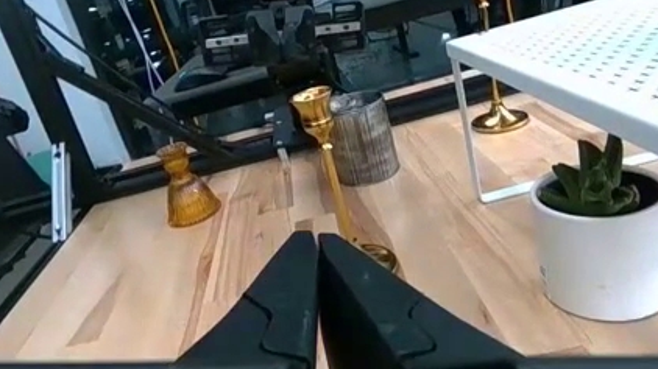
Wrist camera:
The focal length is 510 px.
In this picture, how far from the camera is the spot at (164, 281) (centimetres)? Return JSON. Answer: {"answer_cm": 50.4}
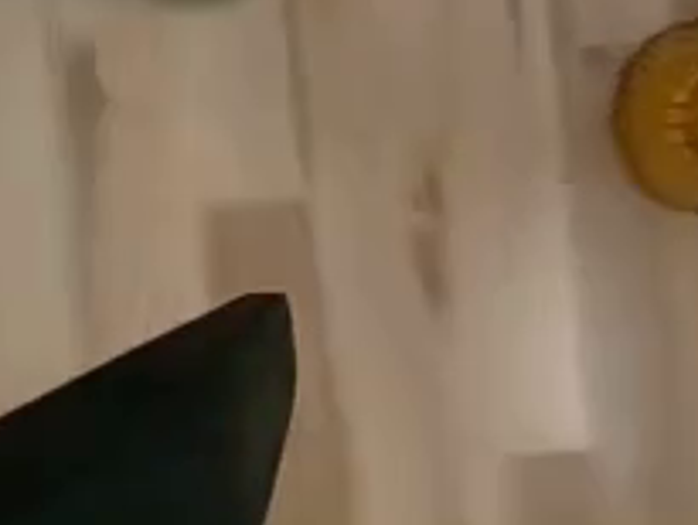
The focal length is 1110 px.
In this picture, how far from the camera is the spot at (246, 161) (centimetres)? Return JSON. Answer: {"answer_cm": 41.9}
